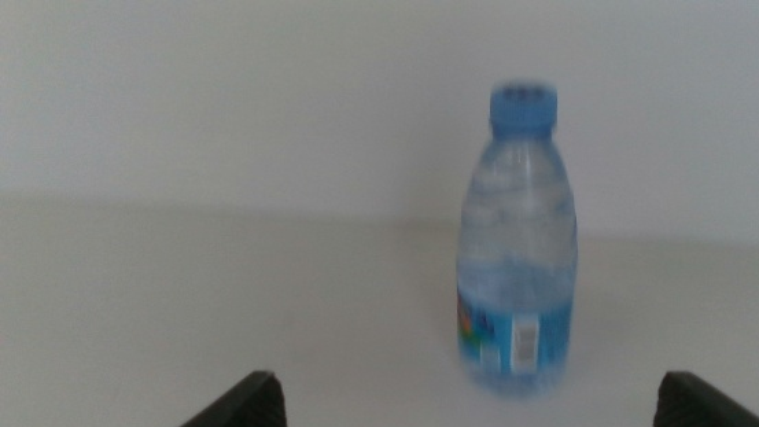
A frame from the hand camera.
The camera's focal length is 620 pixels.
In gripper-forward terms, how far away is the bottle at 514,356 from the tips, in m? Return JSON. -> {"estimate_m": 0.197}
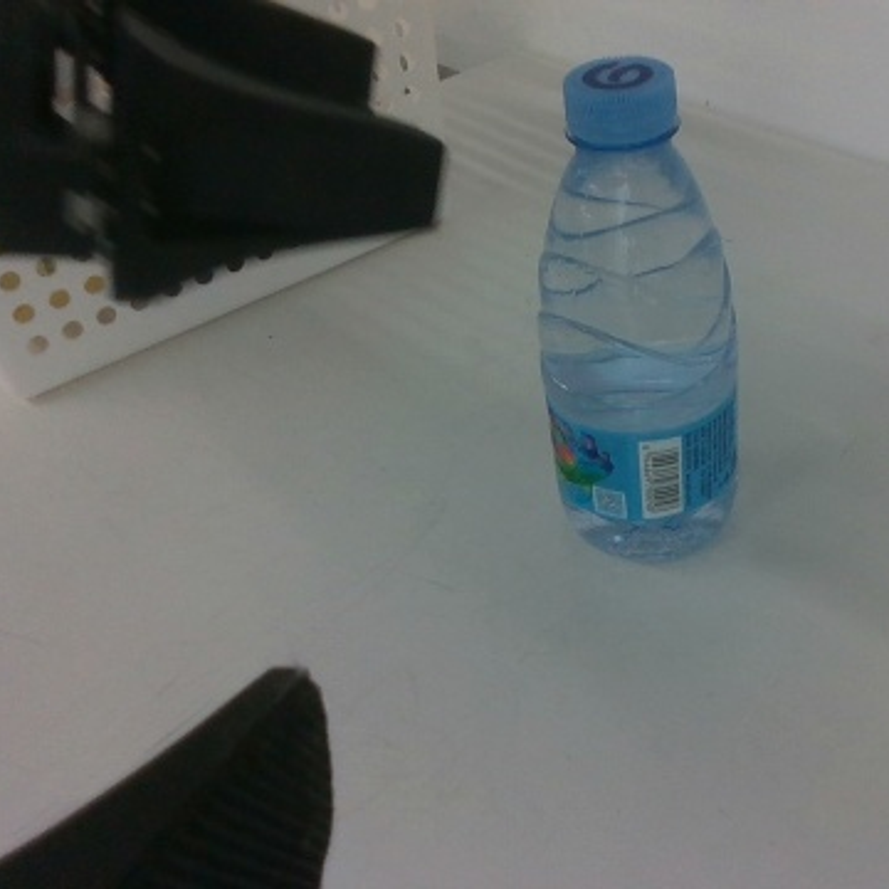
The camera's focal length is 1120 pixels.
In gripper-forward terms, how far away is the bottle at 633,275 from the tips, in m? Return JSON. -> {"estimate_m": 0.211}
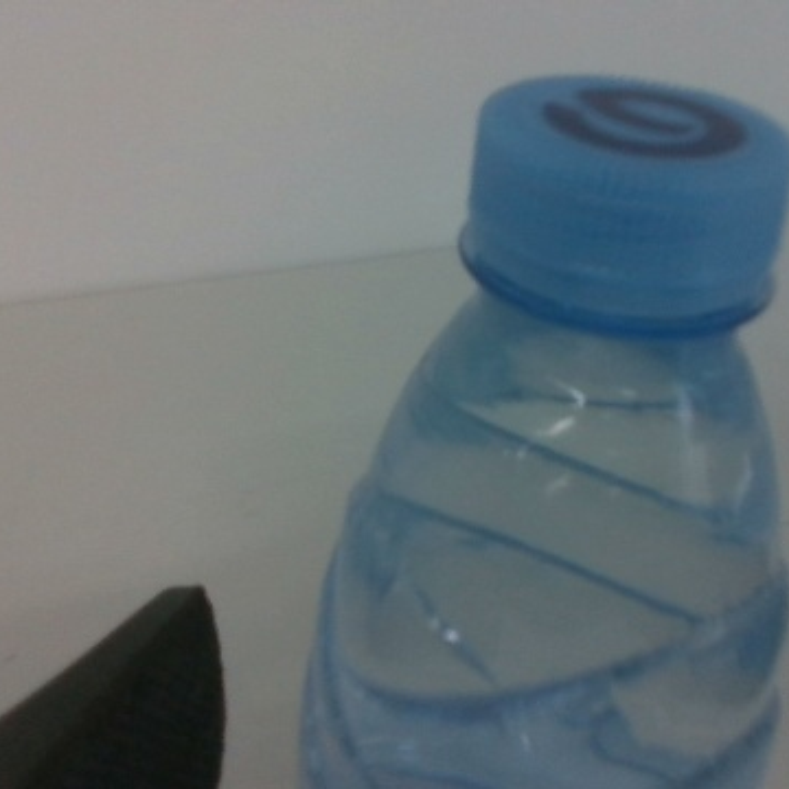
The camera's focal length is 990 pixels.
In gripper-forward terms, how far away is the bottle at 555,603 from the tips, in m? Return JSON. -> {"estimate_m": 0.144}
